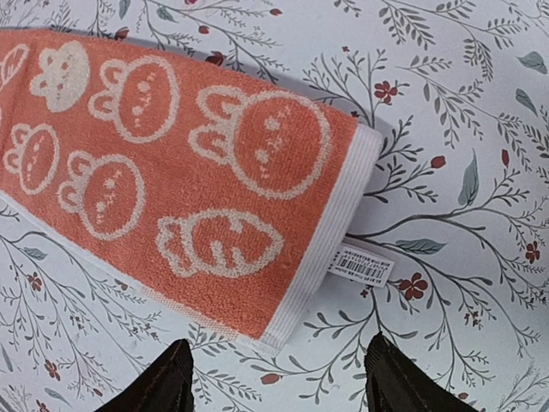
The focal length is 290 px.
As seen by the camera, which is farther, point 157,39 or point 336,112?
point 157,39

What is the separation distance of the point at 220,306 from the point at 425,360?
0.122 m

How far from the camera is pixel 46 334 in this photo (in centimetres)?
15.8

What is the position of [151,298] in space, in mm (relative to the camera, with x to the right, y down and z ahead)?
(-68, 51, 144)

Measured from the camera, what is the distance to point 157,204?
14.4 centimetres

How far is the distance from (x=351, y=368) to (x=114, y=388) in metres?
0.158

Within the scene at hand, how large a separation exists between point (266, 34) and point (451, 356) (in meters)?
0.219

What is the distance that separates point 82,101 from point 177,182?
0.090 meters

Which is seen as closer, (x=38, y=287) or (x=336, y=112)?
(x=336, y=112)

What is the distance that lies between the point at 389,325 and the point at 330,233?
6.5cm

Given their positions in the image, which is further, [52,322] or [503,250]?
[52,322]

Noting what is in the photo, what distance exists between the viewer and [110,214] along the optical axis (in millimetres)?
146

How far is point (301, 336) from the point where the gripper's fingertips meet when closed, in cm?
5.5

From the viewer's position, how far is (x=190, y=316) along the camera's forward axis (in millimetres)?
141

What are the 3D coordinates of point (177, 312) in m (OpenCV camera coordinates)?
(-0.052, 0.057, 0.142)

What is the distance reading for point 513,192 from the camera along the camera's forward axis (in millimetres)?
136

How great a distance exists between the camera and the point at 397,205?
5.58 inches

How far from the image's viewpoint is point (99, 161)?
0.147 meters

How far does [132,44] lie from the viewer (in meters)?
0.156

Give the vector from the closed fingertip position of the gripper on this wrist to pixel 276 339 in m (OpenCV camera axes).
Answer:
(-0.001, 0.015, 0.041)

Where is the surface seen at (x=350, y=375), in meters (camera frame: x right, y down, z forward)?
(0.042, 0.096, 0.142)

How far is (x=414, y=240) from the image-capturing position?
141 millimetres

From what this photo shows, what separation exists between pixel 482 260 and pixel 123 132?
21.7 cm

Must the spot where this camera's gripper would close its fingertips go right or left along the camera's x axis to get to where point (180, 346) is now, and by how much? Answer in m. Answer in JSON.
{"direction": "left", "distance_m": 0.033}

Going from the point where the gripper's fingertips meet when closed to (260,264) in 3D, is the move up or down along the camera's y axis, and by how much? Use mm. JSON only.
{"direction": "up", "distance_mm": 23}
